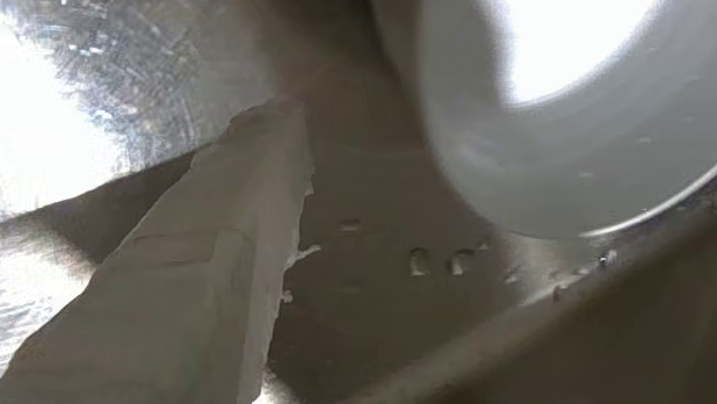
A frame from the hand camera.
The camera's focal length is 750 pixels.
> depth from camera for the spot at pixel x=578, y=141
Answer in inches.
7.6
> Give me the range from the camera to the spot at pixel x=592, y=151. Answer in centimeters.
19.3
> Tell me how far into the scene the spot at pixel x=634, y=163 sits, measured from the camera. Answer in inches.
7.6
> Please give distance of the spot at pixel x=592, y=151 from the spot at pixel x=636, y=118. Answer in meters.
0.017
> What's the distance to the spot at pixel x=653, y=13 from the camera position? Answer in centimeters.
19.4
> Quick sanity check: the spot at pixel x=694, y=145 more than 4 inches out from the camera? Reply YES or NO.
YES
